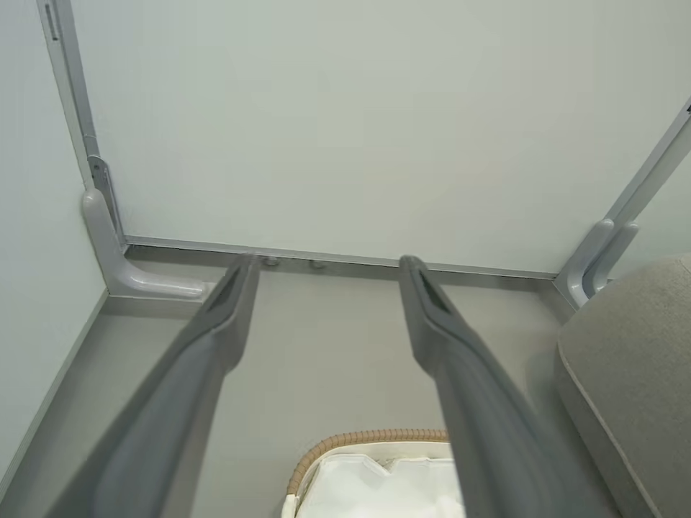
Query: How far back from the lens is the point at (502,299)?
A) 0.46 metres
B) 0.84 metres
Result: B
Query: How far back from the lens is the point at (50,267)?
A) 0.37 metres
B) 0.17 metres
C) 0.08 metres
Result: A
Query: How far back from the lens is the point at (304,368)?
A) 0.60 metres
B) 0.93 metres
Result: A
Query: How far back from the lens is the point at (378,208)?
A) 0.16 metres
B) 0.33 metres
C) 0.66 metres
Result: C
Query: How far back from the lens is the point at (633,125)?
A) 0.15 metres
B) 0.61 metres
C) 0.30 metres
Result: B
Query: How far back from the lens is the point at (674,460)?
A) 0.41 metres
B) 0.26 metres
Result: A
